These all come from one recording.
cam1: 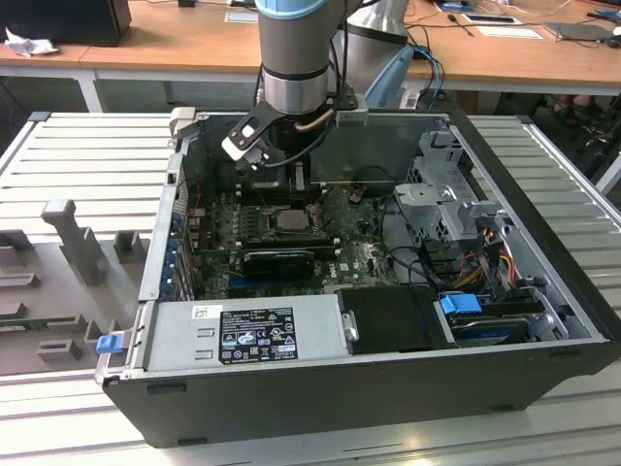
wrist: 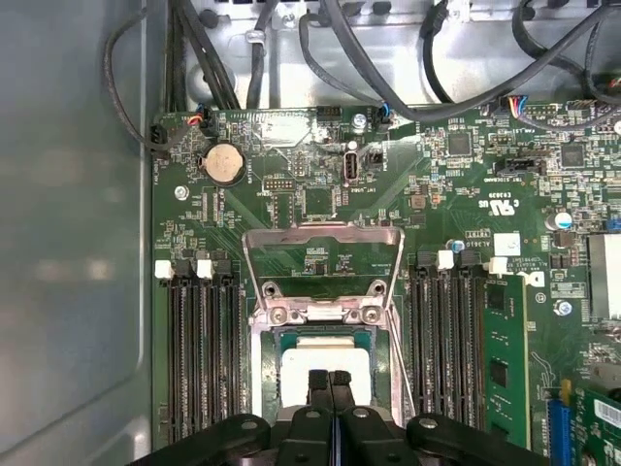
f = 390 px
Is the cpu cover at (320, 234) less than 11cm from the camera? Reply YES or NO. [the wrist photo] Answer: NO
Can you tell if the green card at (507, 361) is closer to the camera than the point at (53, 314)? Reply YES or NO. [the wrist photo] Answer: NO
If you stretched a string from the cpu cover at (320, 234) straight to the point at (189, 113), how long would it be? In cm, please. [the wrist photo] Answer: Somewhere around 9.6cm.
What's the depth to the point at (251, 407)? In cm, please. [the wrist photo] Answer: It's about 19.5cm away.
